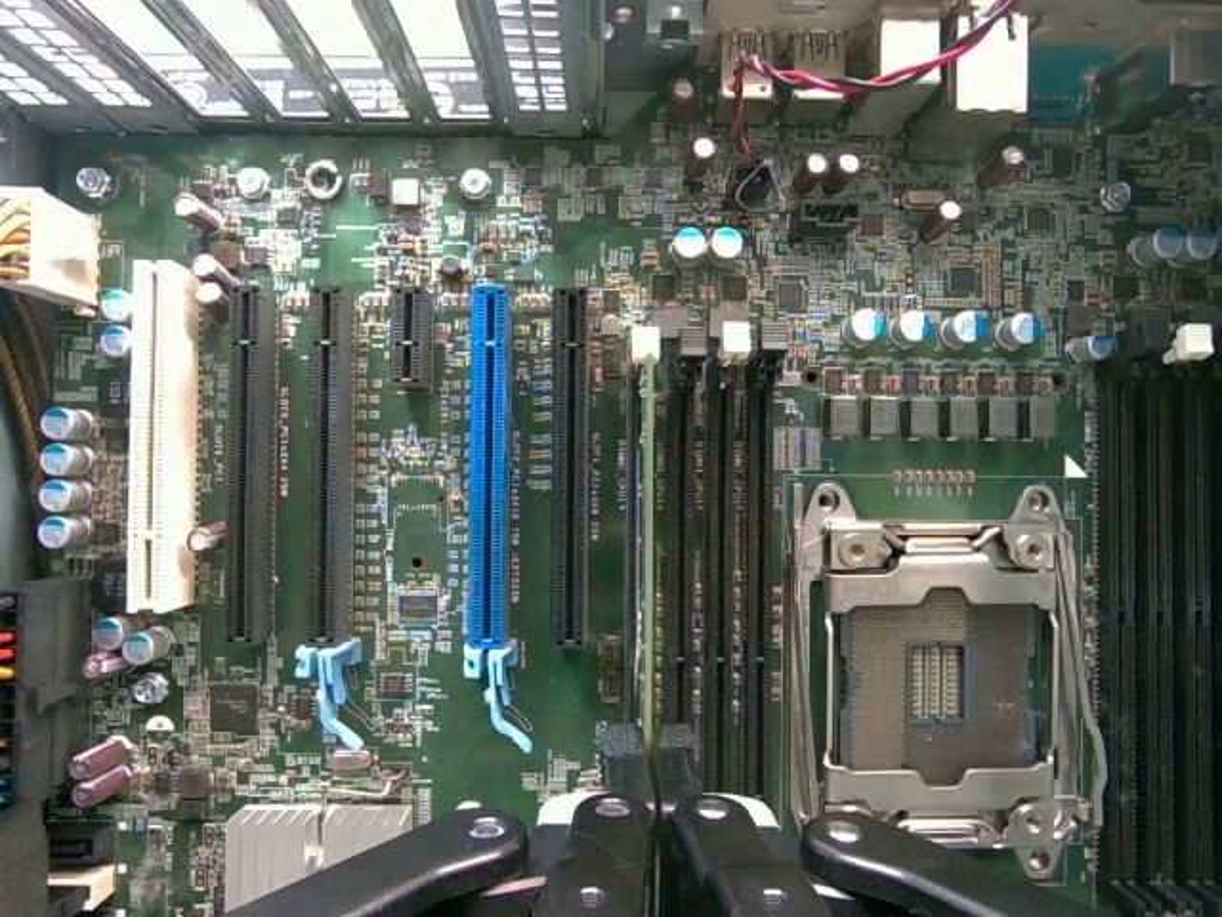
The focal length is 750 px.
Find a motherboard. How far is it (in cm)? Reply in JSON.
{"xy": [493, 453], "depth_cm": 19.1}
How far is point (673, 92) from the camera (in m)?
0.19
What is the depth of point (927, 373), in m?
0.20
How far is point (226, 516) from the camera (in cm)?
19.7
